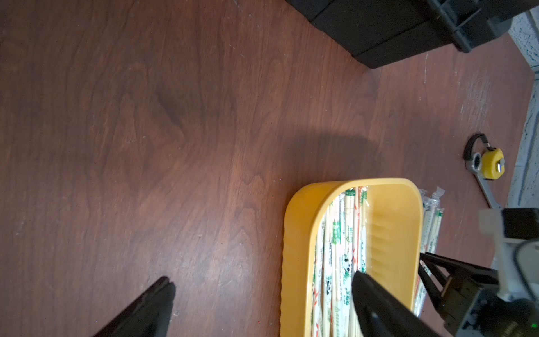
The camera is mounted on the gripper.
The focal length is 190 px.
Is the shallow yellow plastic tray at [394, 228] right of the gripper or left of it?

right

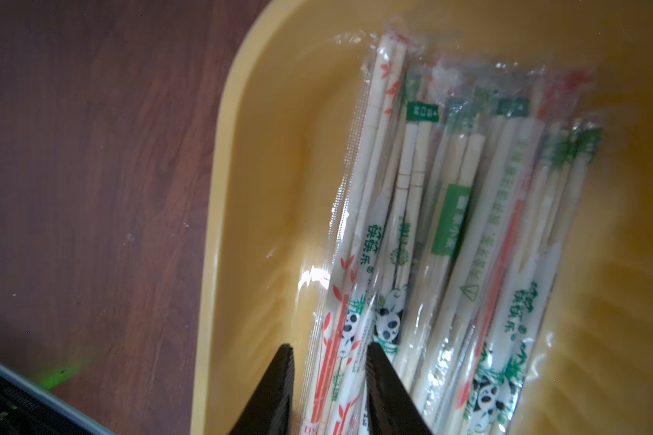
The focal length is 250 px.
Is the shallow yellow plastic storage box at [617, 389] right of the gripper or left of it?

right

